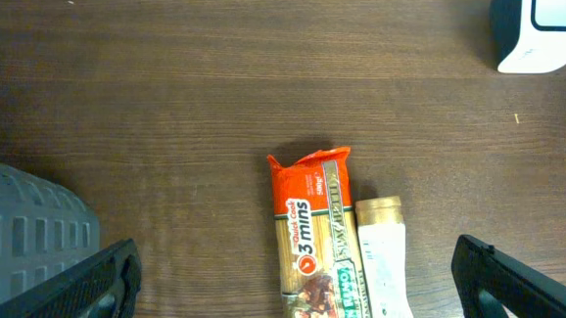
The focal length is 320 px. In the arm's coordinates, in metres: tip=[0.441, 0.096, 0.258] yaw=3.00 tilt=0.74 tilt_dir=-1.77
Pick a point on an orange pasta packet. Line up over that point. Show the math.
Orange pasta packet: pixel (322, 279)
Where the gripper would land: (283, 239)
Offset right in the picture ≈ 0.039 m
Offset up in the picture ≈ -0.037 m
Picture right, in the arm's axes = (cos(yaw), sin(yaw)) = (cos(3.00), sin(3.00)) = (-0.990, 0.141)
Picture up, in the arm's axes = (-sin(yaw), cos(yaw)) = (-0.141, -0.990)
Move = offset right * picture right + offset up * picture up = 0.039 * (-0.990, 0.141) + (-0.037) * (-0.141, -0.990) = (-0.033, 0.042) m
New position = tip + move = (0.441, 0.096) + (-0.033, 0.042) = (0.408, 0.138) m
Distance to move = sqrt((-0.033)^2 + 0.042^2) = 0.053 m
Lined up before moving (within 0.02 m)? 0.053 >= 0.02, so no
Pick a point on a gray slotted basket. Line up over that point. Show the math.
Gray slotted basket: pixel (41, 225)
Where the gripper would land: (283, 239)
Offset right in the picture ≈ -0.180 m
Offset up in the picture ≈ 0.009 m
Picture right, in the arm's axes = (cos(yaw), sin(yaw)) = (cos(3.00), sin(3.00)) = (-0.990, 0.141)
Picture up, in the arm's axes = (-sin(yaw), cos(yaw)) = (-0.141, -0.990)
Move = offset right * picture right + offset up * picture up = -0.180 * (-0.990, 0.141) + 0.009 * (-0.141, -0.990) = (0.177, -0.034) m
New position = tip + move = (0.441, 0.096) + (0.177, -0.034) = (0.618, 0.062) m
Distance to move = sqrt(0.177^2 + (-0.034)^2) = 0.180 m
Lined up before moving (within 0.02 m)? 0.180 >= 0.02, so no
